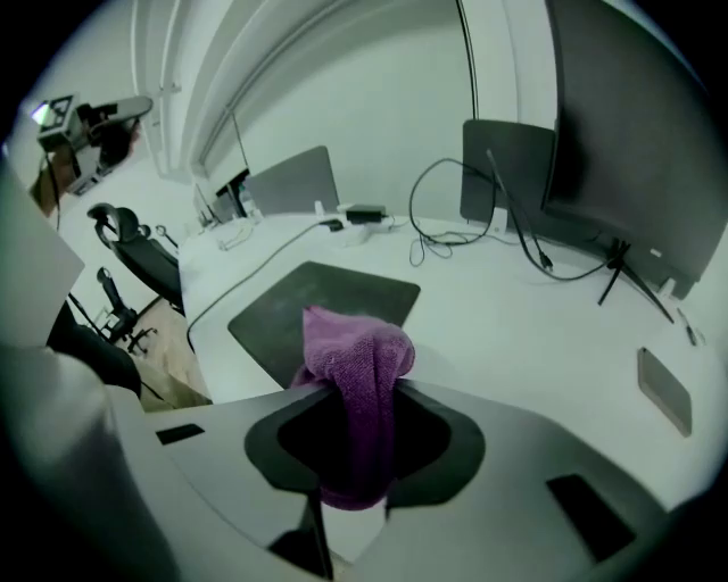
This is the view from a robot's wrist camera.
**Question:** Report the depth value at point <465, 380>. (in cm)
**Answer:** 14.1 centimeters

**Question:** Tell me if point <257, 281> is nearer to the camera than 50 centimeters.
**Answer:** Yes

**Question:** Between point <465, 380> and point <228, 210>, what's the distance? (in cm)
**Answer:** 196.6 centimeters

